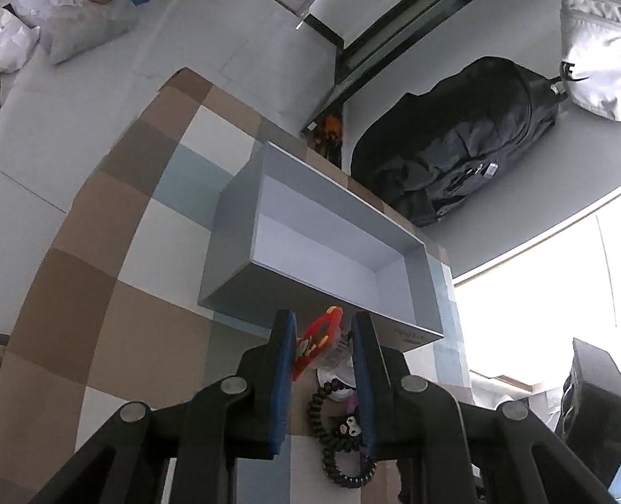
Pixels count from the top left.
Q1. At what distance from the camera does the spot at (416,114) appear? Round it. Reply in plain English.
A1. Its depth is about 60 centimetres.

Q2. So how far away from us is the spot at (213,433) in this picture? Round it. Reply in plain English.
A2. I'd estimate 6 centimetres.

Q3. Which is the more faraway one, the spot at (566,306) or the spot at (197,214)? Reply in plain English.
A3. The spot at (566,306) is further.

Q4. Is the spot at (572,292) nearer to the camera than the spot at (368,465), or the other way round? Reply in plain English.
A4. The closer one is the spot at (368,465).

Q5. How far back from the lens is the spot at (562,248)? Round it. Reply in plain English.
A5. That's 47 centimetres.

